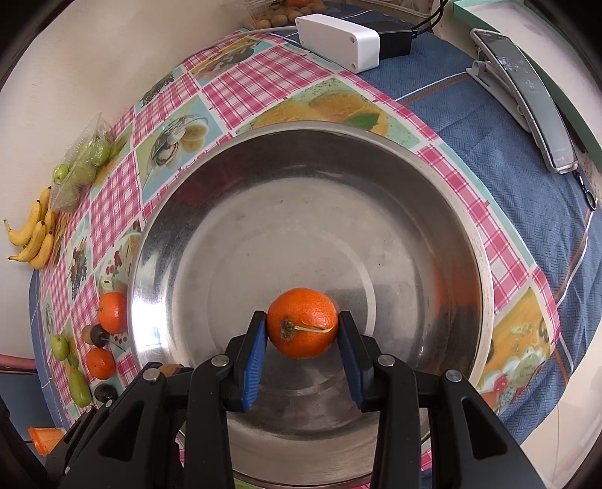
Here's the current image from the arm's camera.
the soft-skinned tangerine at pixel (x=302, y=322) breadth:
3.4 centimetres
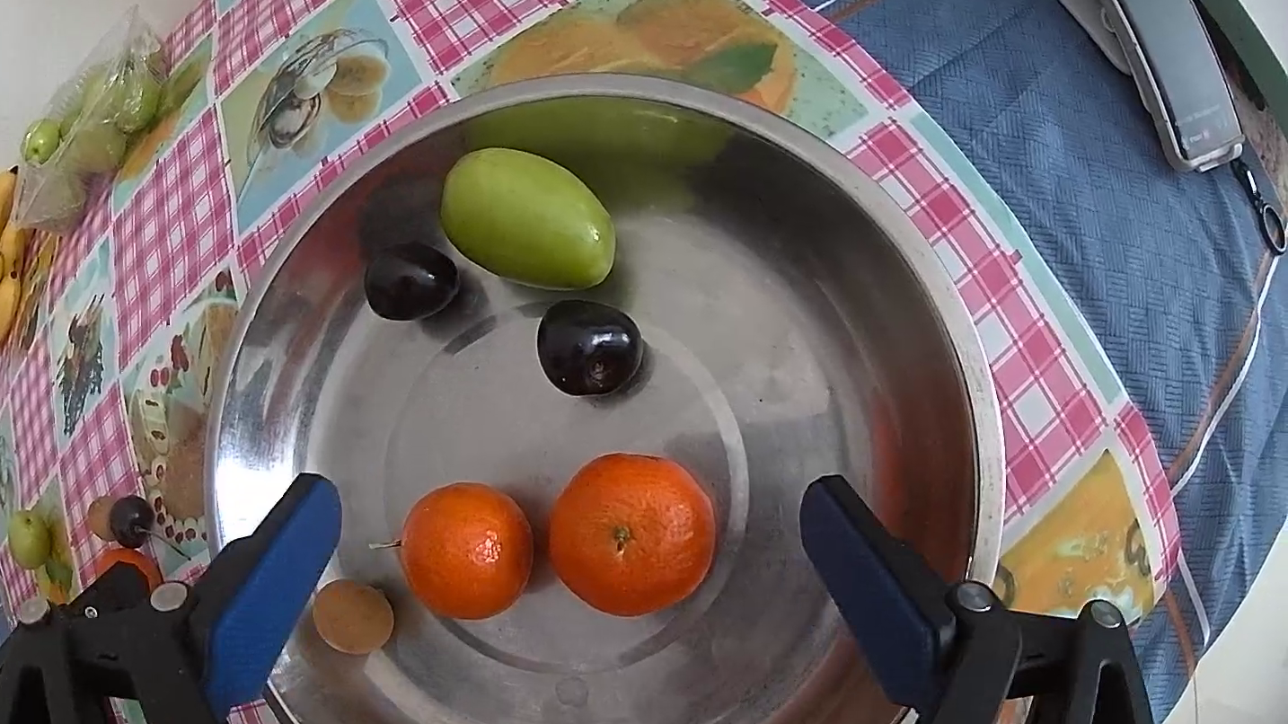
the green mango at pixel (x=525, y=217) breadth:
3.5 centimetres
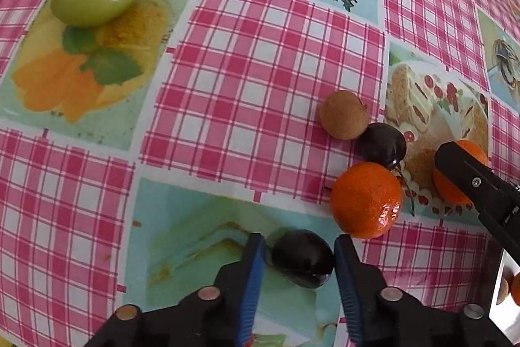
the dark plum at pixel (x=303, y=258) breadth:
2.9 centimetres
